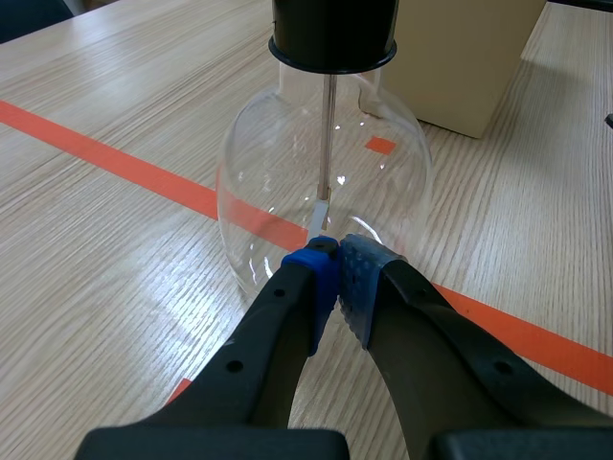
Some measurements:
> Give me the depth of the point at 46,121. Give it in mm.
about 285 millimeters
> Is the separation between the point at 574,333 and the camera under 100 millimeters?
nope
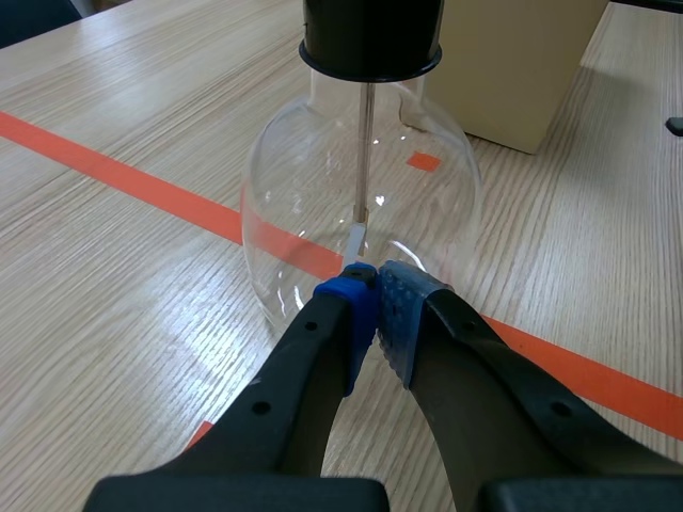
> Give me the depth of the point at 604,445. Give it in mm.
about 66 millimeters
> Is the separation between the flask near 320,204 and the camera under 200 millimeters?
yep
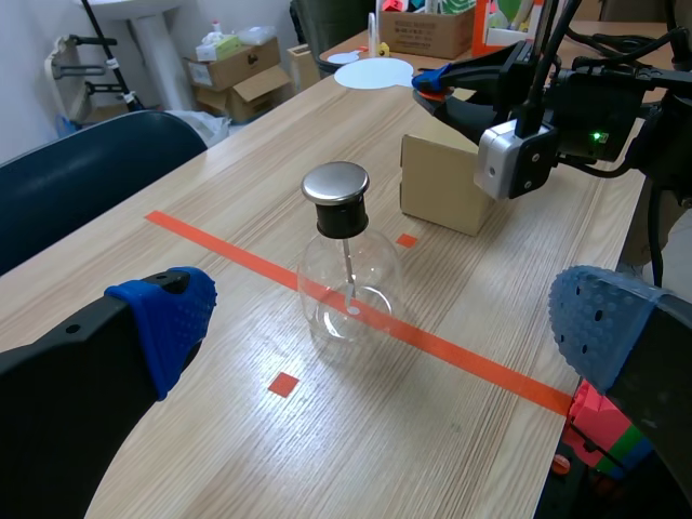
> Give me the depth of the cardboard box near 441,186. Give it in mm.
about 461 millimeters
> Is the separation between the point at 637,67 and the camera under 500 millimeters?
yep
